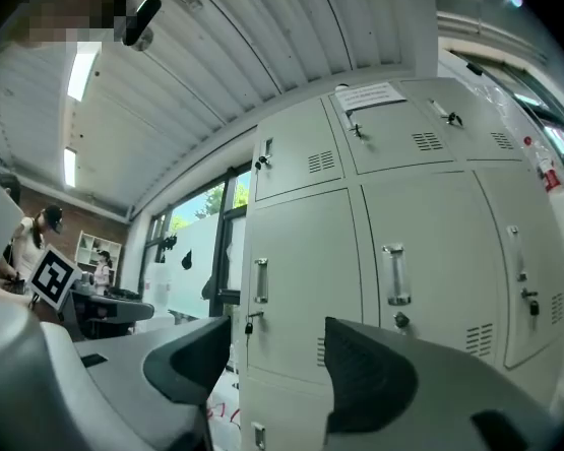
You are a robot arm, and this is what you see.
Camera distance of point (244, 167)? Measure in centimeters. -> Around 187 cm.
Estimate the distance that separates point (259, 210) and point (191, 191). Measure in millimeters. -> Around 2392 mm.
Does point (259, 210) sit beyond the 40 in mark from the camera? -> No.
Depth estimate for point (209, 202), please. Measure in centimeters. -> Around 199 cm.
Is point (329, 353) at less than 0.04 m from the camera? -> No.
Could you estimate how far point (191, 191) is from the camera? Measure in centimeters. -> Around 230 cm.
